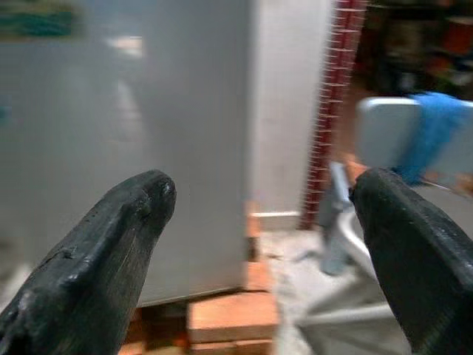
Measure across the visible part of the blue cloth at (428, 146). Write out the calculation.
Real size ≈ 23.4 cm
Edge pixels: (421, 177), (442, 94)
Size in pixels = √((442 − 421)² + (177 − 94)²) = 86 px
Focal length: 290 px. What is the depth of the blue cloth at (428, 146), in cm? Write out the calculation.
Depth = focal length × real size / size in pixels = 290 × 23.4 / 86 = 78.9 cm
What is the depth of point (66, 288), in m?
0.054
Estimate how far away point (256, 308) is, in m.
0.771
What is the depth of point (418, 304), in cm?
6.9
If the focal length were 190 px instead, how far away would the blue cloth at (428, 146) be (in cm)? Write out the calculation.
Depth = focal length × real size / size in pixels = 190 × 23.4 / 86 = 51.7 cm
